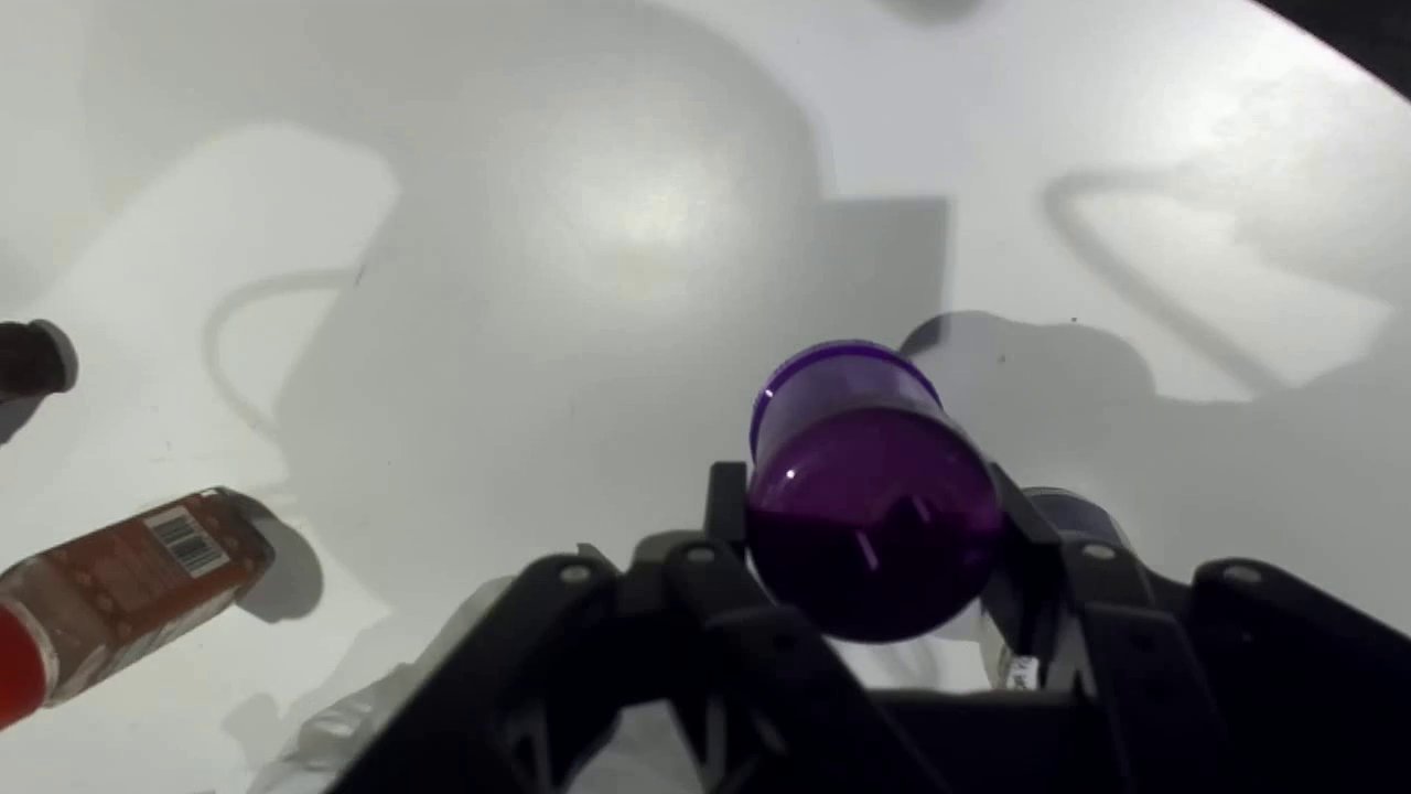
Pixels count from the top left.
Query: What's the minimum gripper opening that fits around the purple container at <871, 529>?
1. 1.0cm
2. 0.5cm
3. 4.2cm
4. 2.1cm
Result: 3
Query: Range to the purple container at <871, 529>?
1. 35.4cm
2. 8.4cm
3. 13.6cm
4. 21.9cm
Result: 3
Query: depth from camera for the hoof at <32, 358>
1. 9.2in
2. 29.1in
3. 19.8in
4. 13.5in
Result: 4
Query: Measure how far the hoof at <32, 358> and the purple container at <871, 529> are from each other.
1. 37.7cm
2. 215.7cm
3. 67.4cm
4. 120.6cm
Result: 1
